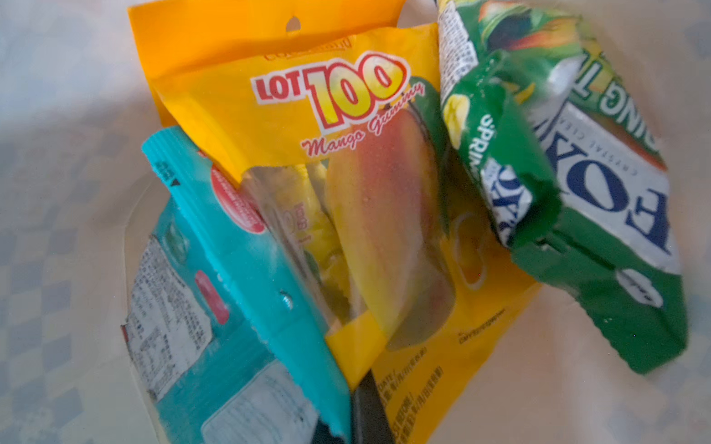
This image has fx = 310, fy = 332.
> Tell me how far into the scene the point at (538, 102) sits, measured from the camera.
around 10.3 centimeters
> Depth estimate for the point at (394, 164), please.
around 11.9 centimeters
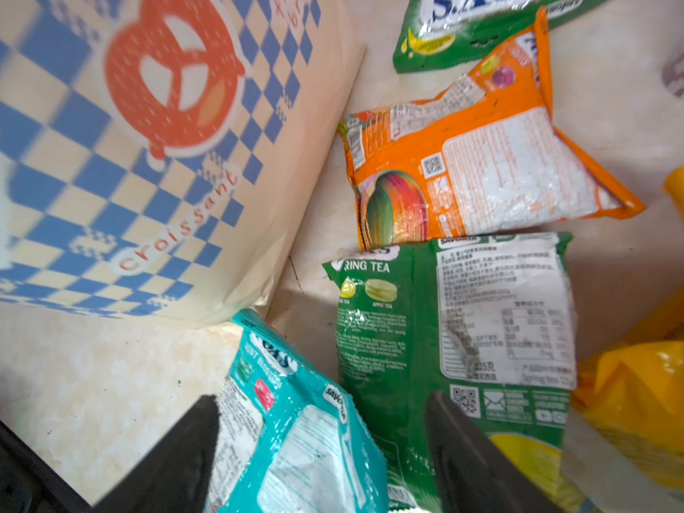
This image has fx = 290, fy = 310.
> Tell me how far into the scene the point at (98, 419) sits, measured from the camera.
around 28.1 centimeters
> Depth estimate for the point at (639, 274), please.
around 16.4 centimeters
